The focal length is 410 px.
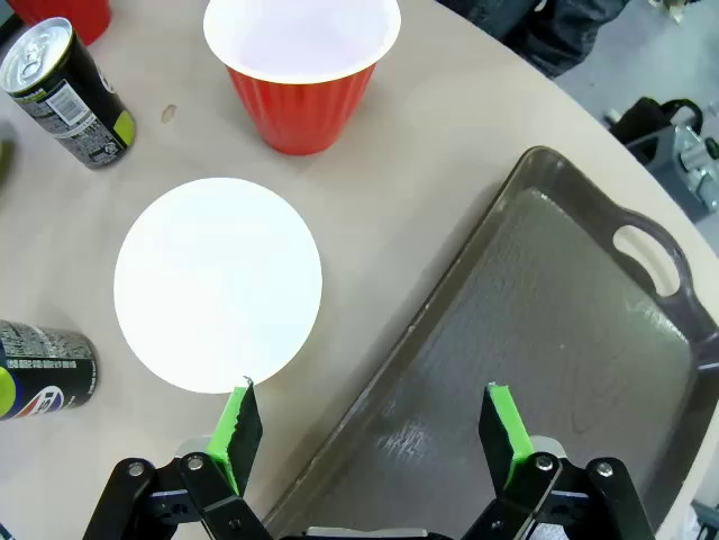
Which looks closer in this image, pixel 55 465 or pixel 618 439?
pixel 55 465

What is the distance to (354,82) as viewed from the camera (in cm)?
17.9

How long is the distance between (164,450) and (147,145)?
0.689 ft

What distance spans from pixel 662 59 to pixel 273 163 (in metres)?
1.982

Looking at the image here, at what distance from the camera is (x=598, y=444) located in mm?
258

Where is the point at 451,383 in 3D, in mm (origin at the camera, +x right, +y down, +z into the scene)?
(55, 67, 252)

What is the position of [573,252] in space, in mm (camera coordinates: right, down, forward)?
(158, -20, 281)

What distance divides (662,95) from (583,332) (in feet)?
5.443

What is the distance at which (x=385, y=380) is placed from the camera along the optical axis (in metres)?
0.244

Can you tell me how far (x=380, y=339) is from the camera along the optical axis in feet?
0.833

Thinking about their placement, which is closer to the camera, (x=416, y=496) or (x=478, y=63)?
(x=416, y=496)

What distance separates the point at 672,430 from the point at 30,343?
18.42 inches

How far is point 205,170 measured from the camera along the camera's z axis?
25.8 centimetres

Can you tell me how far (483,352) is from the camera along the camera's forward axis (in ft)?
0.848

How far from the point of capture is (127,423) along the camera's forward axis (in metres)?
0.223

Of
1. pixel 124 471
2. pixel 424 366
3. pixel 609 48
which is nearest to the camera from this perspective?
pixel 124 471

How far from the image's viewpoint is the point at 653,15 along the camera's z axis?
137.7cm

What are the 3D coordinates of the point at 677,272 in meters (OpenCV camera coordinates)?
(0.284, -0.005, 0.294)

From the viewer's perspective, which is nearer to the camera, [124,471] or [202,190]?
[124,471]

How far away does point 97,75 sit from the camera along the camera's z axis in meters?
0.182

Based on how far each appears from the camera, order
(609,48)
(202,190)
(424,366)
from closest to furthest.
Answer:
(202,190), (424,366), (609,48)

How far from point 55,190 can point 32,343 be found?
0.142m

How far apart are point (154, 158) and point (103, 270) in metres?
0.086
